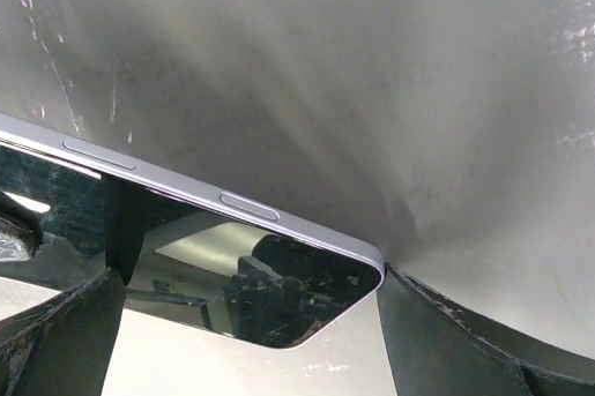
State the distance between the gripper fingertips and the phone near [231, 267]. Tell me briefly.

Measured at the fingertips, my distance to the phone near [231, 267] is 15 millimetres.

